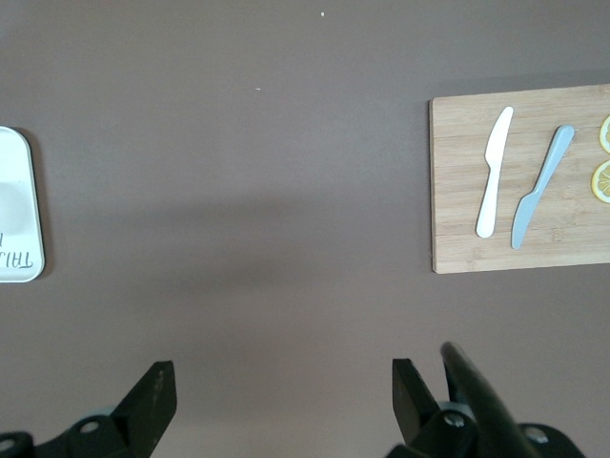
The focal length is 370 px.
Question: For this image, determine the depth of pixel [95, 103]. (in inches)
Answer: 19.7 inches.

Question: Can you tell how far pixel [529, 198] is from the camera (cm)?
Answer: 50.3 centimeters.

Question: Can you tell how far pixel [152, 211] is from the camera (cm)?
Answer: 52.3 centimeters.

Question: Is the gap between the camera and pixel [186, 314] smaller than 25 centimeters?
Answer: No.

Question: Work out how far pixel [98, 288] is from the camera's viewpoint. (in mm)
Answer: 542 millimeters.

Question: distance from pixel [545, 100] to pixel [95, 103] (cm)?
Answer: 60.5 centimeters.

